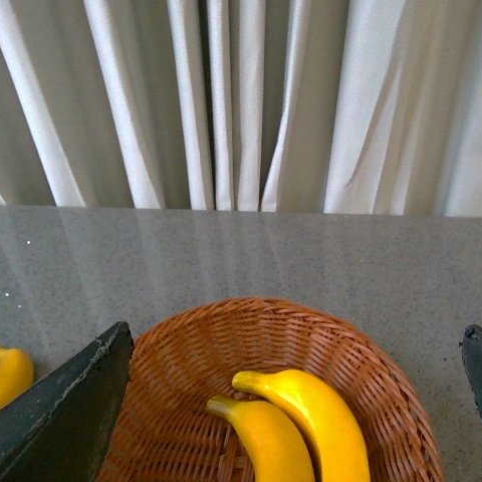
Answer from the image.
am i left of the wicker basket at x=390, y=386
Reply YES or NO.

YES.

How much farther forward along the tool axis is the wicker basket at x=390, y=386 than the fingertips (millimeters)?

I'd say 123 mm.

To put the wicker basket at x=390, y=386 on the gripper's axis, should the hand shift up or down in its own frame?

It's down in the gripper's frame.

